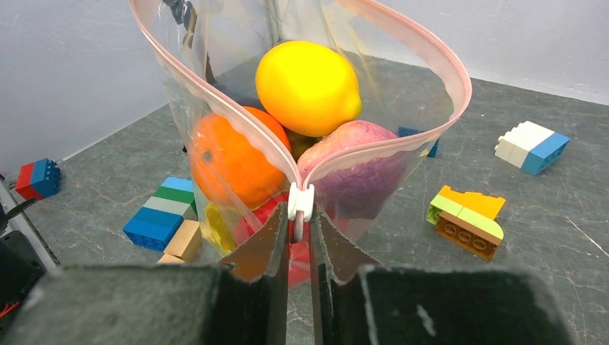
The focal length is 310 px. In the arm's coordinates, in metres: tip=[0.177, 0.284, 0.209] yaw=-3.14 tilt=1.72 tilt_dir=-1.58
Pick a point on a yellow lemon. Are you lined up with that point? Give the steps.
Yellow lemon: pixel (307, 86)
Going straight down, the gripper lands at: (299, 208)
Offset right in the picture ≈ 0.007 m
Offset up in the picture ≈ 0.076 m
Picture right, in the arm's axes = (cos(yaw), sin(yaw)) = (cos(-3.14), sin(-3.14)) = (-1.000, -0.002)
Picture up, in the arm's axes = (-sin(yaw), cos(yaw)) = (0.002, -1.000)
Move = offset right × picture right + offset up × picture up = 0.007 × (-1.000, -0.002) + 0.076 × (0.002, -1.000) = (-0.007, -0.076) m
Goal = tip + move = (0.177, 0.284) + (-0.007, -0.076) = (0.170, 0.208) m
Distance to move = √((-0.007)² + (-0.076)²) = 0.076 m
Lined up (within 0.02 m)? 0.076 ≥ 0.02, so no
